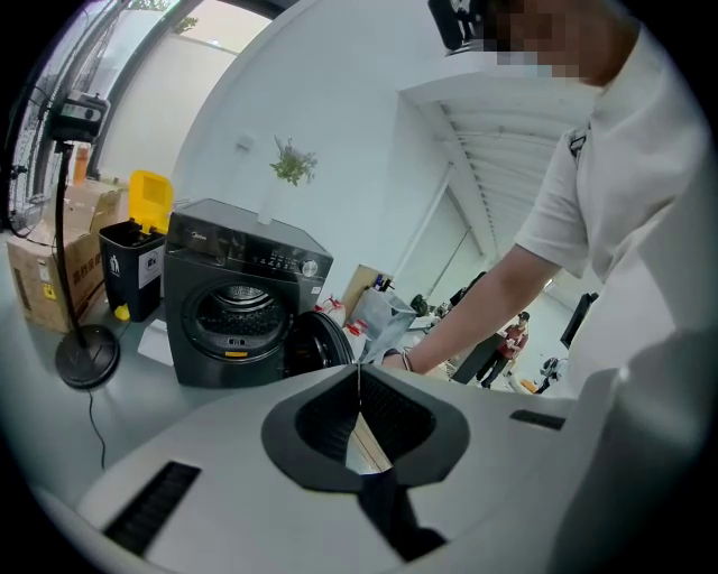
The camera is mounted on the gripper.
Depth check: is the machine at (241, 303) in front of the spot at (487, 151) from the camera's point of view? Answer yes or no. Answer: yes
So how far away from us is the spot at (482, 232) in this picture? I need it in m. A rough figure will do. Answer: 3.26 metres from the camera.
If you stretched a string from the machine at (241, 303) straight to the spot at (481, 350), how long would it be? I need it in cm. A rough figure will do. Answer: That's roughly 291 centimetres.
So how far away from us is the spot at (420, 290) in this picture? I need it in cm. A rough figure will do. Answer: About 300 centimetres from the camera.
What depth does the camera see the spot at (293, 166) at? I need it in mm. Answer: 578 millimetres from the camera.
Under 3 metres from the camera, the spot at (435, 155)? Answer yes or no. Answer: yes
